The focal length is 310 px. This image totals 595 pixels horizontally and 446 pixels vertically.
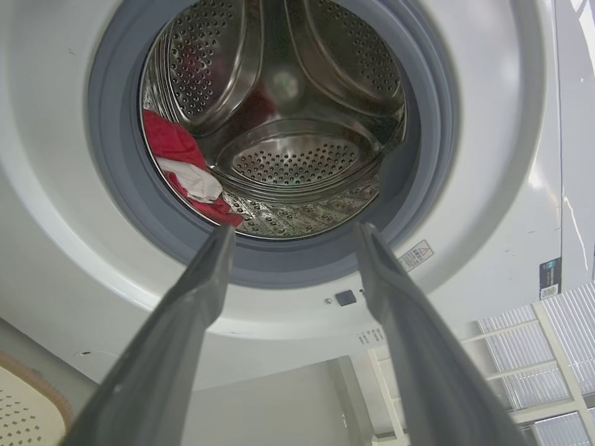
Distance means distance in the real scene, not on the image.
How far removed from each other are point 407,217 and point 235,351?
0.989 ft

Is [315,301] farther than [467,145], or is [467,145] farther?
[315,301]

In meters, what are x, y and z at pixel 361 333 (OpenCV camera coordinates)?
(0.085, 0.149, 0.413)

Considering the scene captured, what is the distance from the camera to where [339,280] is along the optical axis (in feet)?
1.273

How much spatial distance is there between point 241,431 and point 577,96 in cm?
97.2

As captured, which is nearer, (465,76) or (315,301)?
(465,76)

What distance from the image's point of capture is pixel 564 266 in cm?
34.7

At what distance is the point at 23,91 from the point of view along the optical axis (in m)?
0.262

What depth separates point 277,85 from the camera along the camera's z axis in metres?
0.609

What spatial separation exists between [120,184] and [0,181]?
0.365ft

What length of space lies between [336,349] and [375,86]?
1.617 ft

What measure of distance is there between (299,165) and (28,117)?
514 millimetres

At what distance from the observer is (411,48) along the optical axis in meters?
0.235

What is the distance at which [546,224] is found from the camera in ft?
1.027

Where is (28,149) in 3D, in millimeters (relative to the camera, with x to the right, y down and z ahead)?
(-264, -72, 291)

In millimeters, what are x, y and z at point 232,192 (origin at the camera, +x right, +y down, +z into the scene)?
(-151, -70, 704)

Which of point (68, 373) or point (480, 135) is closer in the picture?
point (480, 135)

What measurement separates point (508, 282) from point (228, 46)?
60.5cm

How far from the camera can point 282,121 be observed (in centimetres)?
65.3

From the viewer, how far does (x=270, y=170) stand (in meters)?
0.716

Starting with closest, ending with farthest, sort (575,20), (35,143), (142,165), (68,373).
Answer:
(575,20)
(35,143)
(142,165)
(68,373)

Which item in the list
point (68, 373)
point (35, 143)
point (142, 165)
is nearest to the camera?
point (35, 143)

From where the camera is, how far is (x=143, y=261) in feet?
1.224
